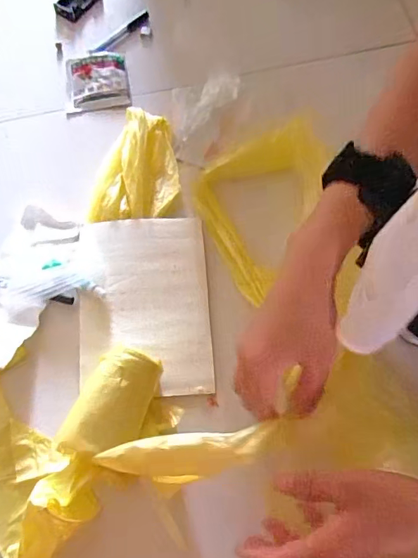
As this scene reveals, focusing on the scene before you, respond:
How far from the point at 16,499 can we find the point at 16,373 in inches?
4.49

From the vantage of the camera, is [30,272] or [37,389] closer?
[37,389]

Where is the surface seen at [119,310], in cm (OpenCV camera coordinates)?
(-9.0, 3.3, 42.2)

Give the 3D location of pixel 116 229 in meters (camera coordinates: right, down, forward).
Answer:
(-0.098, -0.049, 0.457)

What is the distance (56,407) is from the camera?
383 millimetres

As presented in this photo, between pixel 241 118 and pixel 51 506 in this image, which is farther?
pixel 241 118

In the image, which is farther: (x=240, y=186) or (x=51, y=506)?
(x=240, y=186)

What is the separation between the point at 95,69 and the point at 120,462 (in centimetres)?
45.1

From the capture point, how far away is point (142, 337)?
16.33 inches

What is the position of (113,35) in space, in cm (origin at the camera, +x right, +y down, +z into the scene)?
(-12.2, -29.5, 58.1)

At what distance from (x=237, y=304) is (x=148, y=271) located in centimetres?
9.6

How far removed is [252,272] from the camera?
0.44 metres

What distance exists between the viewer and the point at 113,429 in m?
0.34

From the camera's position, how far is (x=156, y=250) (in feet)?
1.47

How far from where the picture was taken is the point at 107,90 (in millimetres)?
539

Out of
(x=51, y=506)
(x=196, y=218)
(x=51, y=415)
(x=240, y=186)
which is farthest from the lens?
(x=240, y=186)

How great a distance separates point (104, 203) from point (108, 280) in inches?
3.48

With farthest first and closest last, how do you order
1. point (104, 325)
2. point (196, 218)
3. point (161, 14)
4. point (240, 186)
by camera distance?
point (161, 14) → point (240, 186) → point (196, 218) → point (104, 325)

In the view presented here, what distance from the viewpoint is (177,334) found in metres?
0.42

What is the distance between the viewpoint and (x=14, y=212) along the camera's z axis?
1.916 ft

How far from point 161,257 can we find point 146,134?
14.3 cm

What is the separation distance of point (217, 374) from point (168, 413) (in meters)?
0.06

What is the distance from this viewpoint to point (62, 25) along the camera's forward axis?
0.59 m
